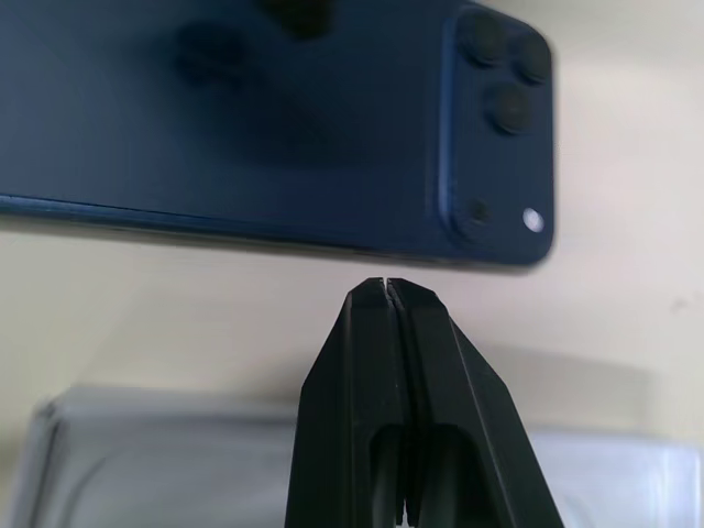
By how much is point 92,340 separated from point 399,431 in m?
0.072

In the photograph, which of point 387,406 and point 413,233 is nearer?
point 387,406

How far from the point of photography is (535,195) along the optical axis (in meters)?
0.139

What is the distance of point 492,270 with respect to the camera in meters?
0.137

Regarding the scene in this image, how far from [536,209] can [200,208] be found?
0.102 meters

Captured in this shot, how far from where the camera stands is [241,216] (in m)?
0.105

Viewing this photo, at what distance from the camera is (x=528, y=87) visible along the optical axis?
14.1cm

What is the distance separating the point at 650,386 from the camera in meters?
0.159

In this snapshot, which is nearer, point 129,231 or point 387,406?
point 387,406

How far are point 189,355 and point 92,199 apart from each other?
41 millimetres

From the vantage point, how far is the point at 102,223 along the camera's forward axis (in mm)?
97

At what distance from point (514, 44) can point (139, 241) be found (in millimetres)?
128

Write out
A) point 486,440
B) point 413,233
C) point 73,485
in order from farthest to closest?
point 413,233 > point 73,485 > point 486,440

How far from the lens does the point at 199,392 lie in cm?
9.8

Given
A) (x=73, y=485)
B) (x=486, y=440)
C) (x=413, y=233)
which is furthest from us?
(x=413, y=233)

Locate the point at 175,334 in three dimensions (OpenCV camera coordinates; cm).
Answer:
(-3.9, 1.6, 9.9)

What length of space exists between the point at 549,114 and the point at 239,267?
0.114 m

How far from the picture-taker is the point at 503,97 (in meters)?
0.137

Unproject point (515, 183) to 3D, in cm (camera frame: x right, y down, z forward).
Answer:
(5.3, -2.5, 13.6)

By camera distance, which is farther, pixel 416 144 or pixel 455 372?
pixel 416 144

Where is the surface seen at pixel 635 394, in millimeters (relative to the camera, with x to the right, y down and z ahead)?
(104, 47, 155)

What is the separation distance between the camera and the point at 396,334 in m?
0.072
